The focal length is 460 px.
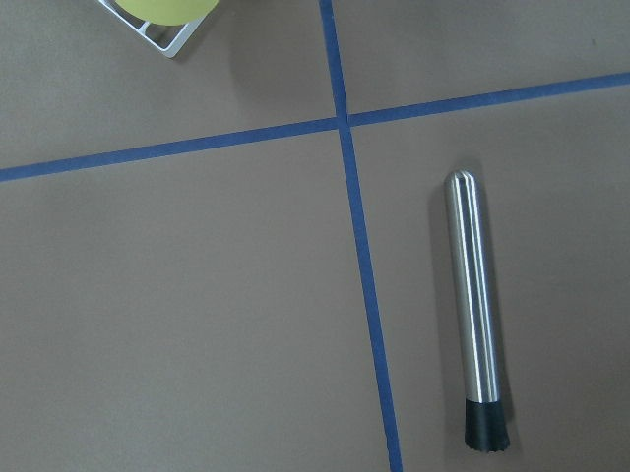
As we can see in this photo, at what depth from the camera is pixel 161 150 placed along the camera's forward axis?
365 mm

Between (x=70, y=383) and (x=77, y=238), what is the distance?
0.385 feet

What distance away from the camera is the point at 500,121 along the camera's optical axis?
1.180 feet

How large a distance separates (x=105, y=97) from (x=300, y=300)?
225 mm

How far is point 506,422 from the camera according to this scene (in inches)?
14.17

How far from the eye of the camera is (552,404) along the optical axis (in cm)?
35.9

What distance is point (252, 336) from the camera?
1.195ft

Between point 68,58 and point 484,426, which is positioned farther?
point 68,58

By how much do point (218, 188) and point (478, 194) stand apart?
202 millimetres

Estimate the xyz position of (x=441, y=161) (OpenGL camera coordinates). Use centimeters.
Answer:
(9.9, 6.1, -36.1)

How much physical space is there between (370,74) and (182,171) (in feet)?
0.550

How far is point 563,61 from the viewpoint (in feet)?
1.175

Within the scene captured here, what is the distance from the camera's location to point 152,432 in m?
0.366

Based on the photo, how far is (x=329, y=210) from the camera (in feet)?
1.190

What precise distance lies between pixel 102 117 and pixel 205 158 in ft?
0.292

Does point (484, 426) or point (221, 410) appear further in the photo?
point (221, 410)

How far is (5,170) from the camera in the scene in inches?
14.48

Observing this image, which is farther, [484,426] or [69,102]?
[69,102]

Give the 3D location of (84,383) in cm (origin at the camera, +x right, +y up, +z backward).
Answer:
(-18.6, -11.6, -36.7)

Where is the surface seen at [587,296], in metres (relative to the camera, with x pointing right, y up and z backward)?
(0.213, -0.045, -0.358)

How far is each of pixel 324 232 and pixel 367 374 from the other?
0.117 meters
